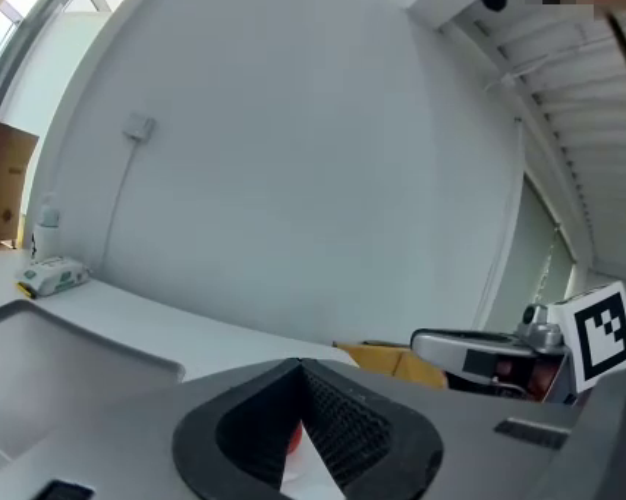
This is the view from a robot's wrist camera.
camera to the spot at [459, 210] longer than camera to the spot at [285, 384]? True or false?
Answer:
True
What's farther from the viewpoint: the spot at [172, 225] or the spot at [456, 340]?
Answer:
spot at [172, 225]
Check: the spot at [465, 239] nearer than 260 centimetres to camera? True or false?
Answer:
True
Say the depth of the spot at [140, 239]. Give it in cm.
Answer:
59.3
Report the depth value at the spot at [436, 120]. Give it in cm.
Answer:
91.6
How distant is the spot at [140, 239] from the spot at [459, 210] in cm?
Answer:
140.0
